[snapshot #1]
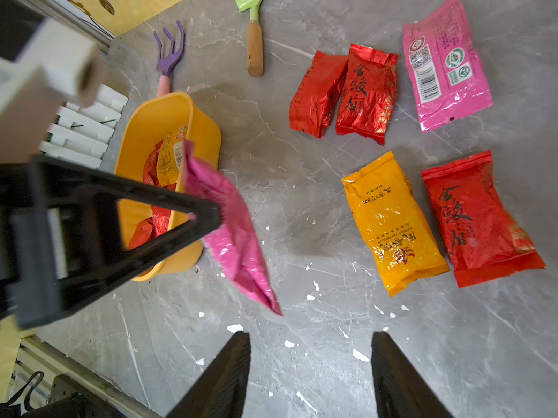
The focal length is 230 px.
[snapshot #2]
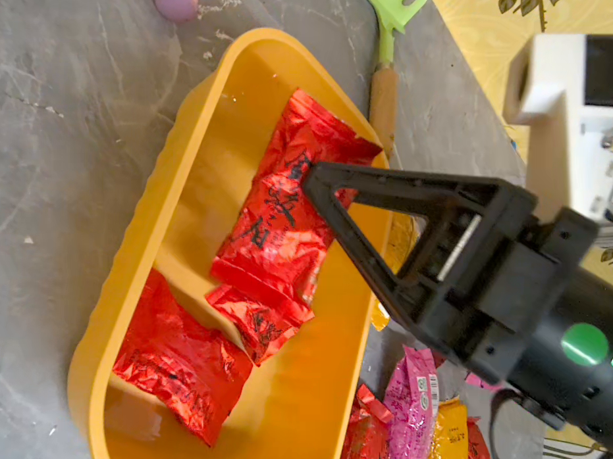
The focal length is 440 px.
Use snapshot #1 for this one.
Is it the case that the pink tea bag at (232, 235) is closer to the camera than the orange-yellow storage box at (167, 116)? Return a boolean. true
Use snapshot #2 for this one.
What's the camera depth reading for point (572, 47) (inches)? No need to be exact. approx. 8 inches
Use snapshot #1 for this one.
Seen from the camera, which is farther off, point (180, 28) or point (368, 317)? point (180, 28)
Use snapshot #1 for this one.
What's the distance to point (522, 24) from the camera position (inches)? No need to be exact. approx. 8 inches
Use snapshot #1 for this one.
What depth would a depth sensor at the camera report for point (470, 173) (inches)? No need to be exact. approx. 7 inches
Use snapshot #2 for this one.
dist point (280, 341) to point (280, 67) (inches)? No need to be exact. approx. 6 inches
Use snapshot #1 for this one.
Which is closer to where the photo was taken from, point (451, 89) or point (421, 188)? point (451, 89)
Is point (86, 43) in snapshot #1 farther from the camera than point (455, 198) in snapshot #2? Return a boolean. false
